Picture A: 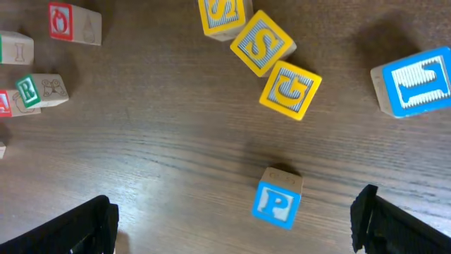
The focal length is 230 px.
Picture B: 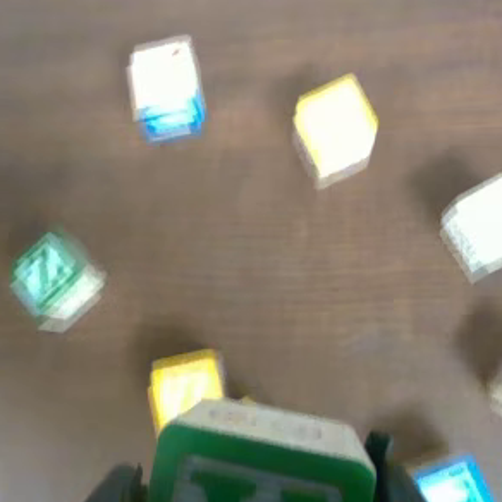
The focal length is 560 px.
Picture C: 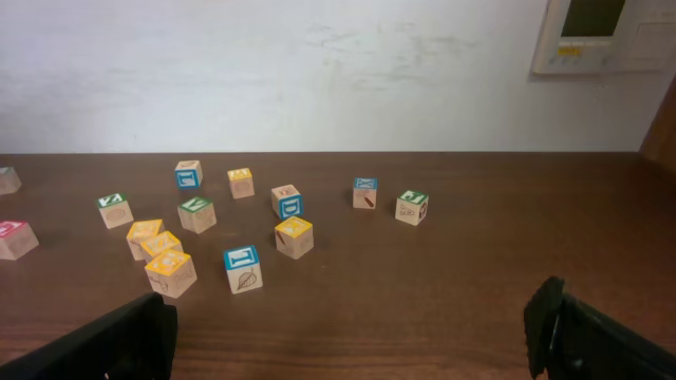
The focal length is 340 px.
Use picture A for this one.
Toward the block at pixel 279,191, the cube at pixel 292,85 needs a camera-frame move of 0.4 cm left, 7.2 cm down and 1.7 cm forward.
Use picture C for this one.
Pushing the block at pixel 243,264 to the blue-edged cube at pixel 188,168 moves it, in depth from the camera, farther
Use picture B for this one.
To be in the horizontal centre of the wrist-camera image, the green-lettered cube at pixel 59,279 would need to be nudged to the right.
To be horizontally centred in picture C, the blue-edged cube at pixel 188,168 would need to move right.
